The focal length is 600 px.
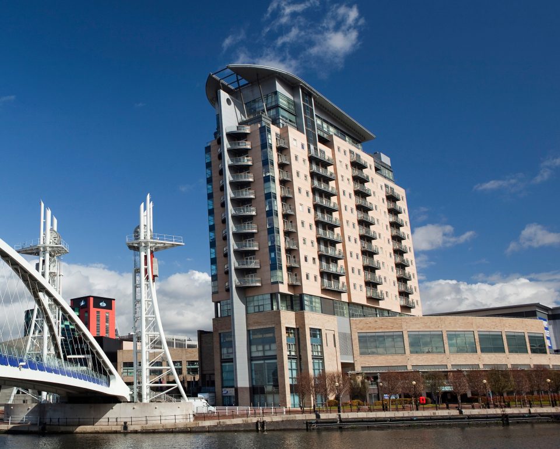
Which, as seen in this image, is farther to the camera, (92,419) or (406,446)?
(92,419)

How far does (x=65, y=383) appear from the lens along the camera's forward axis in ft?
190

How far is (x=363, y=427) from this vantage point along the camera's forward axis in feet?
195

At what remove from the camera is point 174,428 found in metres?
61.8

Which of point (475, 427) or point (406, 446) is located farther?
point (475, 427)

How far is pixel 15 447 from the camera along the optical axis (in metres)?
52.1

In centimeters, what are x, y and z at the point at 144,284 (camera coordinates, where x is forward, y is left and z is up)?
(7531, 1683, -749)

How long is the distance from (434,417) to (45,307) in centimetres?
4185

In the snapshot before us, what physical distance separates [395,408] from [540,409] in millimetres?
17047

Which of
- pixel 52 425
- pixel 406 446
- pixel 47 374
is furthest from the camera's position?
pixel 52 425

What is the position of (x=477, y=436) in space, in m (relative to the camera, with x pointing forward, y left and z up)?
(50.88, -16.63, -17.88)

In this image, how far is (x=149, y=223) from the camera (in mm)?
77875

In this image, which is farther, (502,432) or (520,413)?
(520,413)

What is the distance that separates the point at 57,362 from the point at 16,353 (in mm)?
8291

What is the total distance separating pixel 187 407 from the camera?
220 ft

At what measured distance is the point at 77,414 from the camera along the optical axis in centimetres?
6794

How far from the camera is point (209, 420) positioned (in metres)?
62.8

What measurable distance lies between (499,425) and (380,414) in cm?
1223

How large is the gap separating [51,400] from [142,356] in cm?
1537

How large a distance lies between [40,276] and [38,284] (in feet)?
8.20

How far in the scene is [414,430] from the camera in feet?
188

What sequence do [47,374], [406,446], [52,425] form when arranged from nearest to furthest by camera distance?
[406,446]
[47,374]
[52,425]

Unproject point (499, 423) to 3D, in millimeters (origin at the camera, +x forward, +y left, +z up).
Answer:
(59625, -21673, -19687)
